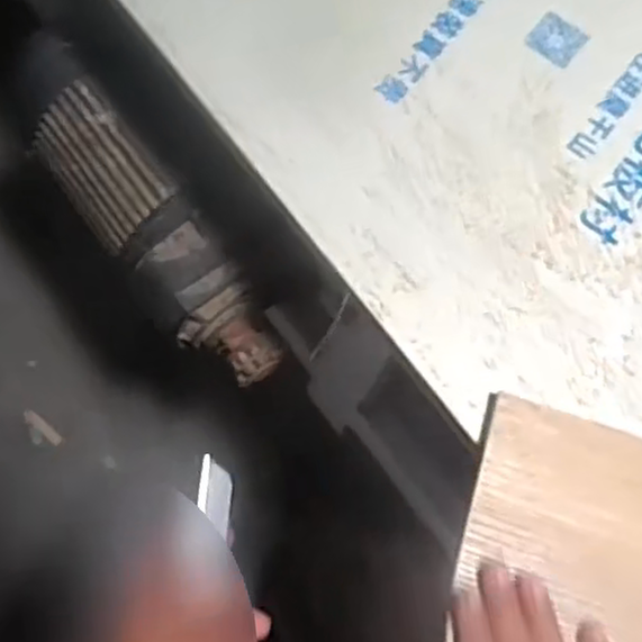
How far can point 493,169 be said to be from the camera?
55.9cm

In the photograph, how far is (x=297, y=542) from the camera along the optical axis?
120.7 centimetres

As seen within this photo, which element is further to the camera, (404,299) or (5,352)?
(5,352)

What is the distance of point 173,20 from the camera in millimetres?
584

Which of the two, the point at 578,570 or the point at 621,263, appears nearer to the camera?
the point at 578,570

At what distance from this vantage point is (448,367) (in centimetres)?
51.1

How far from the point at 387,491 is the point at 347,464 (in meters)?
0.068

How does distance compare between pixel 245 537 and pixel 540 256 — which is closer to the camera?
pixel 540 256

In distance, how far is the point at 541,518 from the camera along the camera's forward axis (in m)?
0.476

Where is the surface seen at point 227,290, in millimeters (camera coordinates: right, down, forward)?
(-82, -26, 723)

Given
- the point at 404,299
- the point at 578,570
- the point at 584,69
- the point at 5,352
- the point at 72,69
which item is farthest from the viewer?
the point at 5,352

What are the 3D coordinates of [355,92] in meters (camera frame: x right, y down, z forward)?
(0.023, -0.154, 0.569)

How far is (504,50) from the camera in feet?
1.936

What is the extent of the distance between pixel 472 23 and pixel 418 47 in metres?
0.043

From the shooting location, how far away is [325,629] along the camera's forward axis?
1.162 m

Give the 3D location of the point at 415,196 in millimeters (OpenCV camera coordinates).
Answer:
(60, -81, 549)

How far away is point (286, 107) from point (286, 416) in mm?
728

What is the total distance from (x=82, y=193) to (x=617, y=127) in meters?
0.449

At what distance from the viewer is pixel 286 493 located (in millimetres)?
1222

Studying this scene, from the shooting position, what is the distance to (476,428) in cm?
50.0

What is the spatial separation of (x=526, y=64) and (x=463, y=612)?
0.364 meters

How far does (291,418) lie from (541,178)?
736mm

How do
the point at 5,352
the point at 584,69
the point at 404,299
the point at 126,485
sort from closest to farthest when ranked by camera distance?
the point at 404,299 < the point at 584,69 < the point at 126,485 < the point at 5,352
